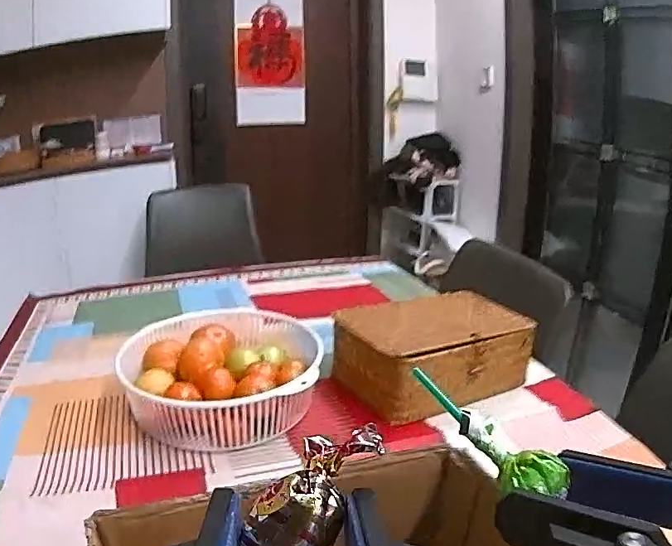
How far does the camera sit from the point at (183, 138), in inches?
Looks like 82.9 in.
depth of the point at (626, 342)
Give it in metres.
1.556 m or so.
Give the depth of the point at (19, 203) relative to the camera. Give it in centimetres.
Roughly 165.6 cm from the viewpoint.
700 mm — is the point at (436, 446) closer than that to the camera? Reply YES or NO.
YES
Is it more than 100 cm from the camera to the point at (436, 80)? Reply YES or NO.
YES
